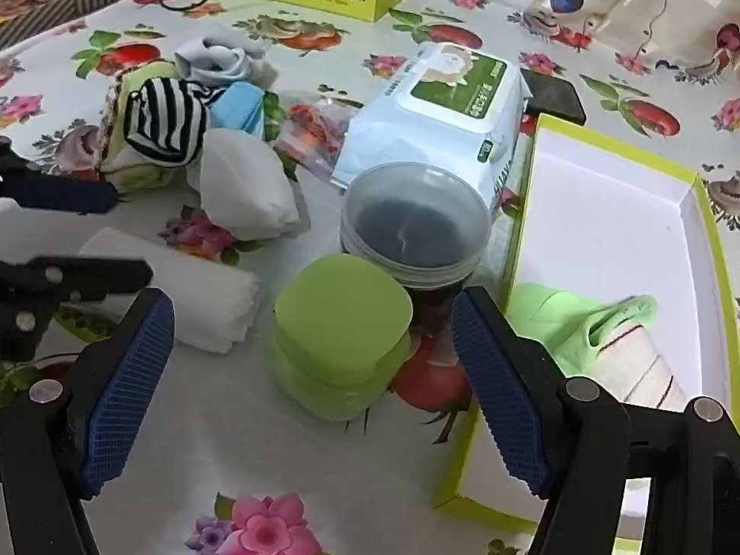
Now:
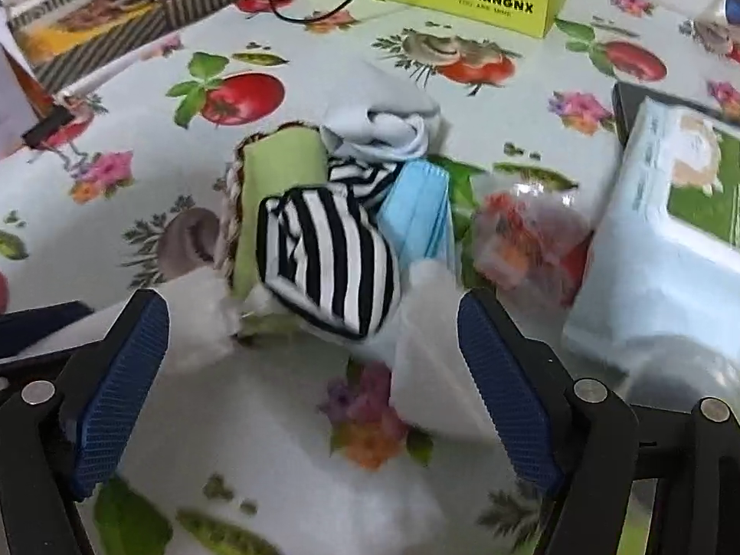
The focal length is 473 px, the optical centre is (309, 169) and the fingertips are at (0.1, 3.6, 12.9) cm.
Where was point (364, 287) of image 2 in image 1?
[185, 126]
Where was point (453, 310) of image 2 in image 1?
[246, 146]
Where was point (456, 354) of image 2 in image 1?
[244, 165]
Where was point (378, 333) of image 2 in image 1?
[194, 158]
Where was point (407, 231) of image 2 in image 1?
[226, 118]
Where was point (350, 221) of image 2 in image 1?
[179, 91]
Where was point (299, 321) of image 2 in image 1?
[148, 164]
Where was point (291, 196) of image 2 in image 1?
[145, 85]
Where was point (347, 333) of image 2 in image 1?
[173, 157]
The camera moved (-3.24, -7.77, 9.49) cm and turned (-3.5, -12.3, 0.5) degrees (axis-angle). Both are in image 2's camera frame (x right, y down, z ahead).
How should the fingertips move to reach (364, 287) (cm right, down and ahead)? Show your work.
Same point in image 1: (185, 126)
Lens distortion: small
Without the rotation = (185, 126) rotated by (3.5, 12.3, -0.5) degrees = (288, 99)
Parallax in y = 99 - 287 = -188 px
Pixels from centre = 99 - 169 = -70 px
Depth = (focal length · move down - pixels from centre · move ahead) / parallax = (473 · (-7.77) - (-70) · 9.49) / (-188) = (-3675.21 - (-664.3)) / (-188) = -3010.91 / (-188) = 16.0 cm
Right of the camera = (x - centre x) · depth / focal length = (364 - 309) · 16.0 / 473 = 1.9 cm
Down from the camera = (y - centre y) · depth / focal length = (287 - 169) · 16.0 / 473 = 4.0 cm
Offset = (right, down, depth) - fingertips = (1.9, 4.0, 16.0) - (0.1, 3.6, 12.9) = (1.8, 0.4, 3.1) cm
Would the fingertips close on that exact spot? no
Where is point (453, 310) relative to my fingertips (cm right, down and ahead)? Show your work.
Same point in image 1: (246, 146)
Lens distortion: small
Without the rotation = (246, 146) rotated by (3.5, 12.3, -0.5) degrees = (348, 117)
Parallax in y = 117 - 310 = -193 px
Pixels from centre = 117 - 169 = -52 px
Depth = (focal length · move down - pixels from centre · move ahead) / parallax = (473 · (-7.77) - (-52) · 9.49) / (-193) = (-3675.21 - (-493.48)) / (-193) = -3181.73 / (-193) = 16.5 cm
Right of the camera ≈ 5.4 cm
Down from the camera ≈ 5.2 cm
Offset = (right, down, depth) - fingertips = (5.4, 5.2, 16.5) - (0.1, 3.6, 12.9) = (5.3, 1.6, 3.6) cm
Would the fingertips close on that exact spot? no
